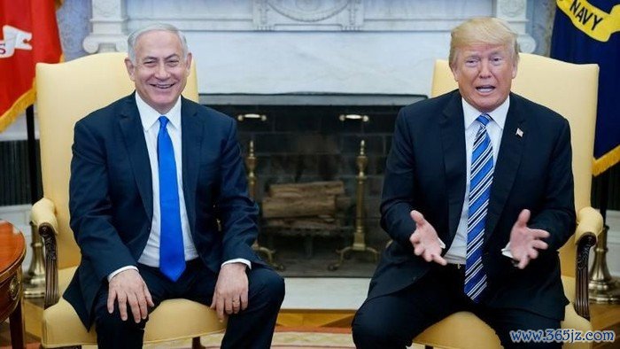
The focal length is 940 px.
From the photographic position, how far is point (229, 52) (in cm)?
463

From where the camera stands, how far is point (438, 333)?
262 cm

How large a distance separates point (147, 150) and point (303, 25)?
2.00m

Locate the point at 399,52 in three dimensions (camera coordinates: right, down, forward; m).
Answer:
(0.44, -0.60, 4.62)

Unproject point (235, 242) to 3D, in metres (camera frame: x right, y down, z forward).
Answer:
(-0.22, 0.20, 2.74)

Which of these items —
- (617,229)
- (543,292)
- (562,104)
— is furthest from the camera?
(617,229)

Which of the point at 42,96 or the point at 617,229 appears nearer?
the point at 42,96

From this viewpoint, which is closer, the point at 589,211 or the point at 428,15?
the point at 589,211

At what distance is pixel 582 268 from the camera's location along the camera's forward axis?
8.76ft

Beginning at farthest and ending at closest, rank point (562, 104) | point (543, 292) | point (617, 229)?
1. point (617, 229)
2. point (562, 104)
3. point (543, 292)

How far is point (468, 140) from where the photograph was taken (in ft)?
8.86

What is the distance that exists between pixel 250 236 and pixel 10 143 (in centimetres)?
210

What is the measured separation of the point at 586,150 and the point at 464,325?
0.83 m

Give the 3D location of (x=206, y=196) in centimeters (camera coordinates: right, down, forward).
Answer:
(-31, 6, 281)

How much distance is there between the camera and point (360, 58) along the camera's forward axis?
15.2 ft

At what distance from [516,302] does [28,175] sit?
275 centimetres

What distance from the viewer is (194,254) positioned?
9.16 feet

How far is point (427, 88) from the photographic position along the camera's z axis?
463 centimetres

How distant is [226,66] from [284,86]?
1.00ft

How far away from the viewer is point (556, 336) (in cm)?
251

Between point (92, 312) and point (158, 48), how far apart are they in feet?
2.54

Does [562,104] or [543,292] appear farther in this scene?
[562,104]

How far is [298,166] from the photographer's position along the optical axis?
455 cm
